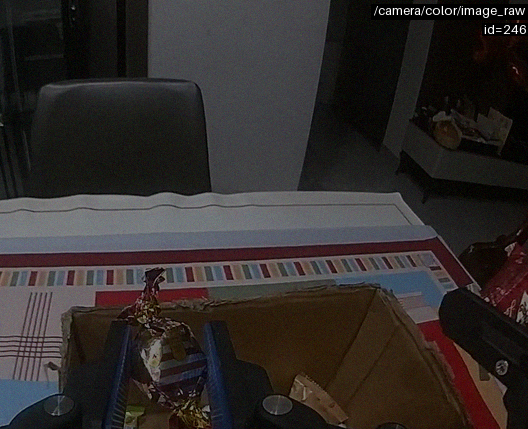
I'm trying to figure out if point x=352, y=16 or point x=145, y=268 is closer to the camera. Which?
Comparing how far point x=352, y=16 and point x=145, y=268 are from the camera, the nearer is point x=145, y=268.

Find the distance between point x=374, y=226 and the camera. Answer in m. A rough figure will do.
Measured from the camera, point x=374, y=226 is 0.6 m away.

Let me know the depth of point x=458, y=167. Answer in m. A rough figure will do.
The camera is separated from point x=458, y=167 by 2.2 m.

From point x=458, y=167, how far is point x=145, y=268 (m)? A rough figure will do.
The vector from point x=458, y=167 to point x=145, y=268 has a length of 2.2 m.

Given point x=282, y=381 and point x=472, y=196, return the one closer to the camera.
Weighing point x=282, y=381 against point x=472, y=196 for camera distance, the nearer is point x=282, y=381.

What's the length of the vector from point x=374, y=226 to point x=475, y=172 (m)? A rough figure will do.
Taking depth into account, point x=374, y=226 and point x=475, y=172 are 2.0 m apart.

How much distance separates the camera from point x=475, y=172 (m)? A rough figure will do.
From the lens, point x=475, y=172 is about 2.3 m away.

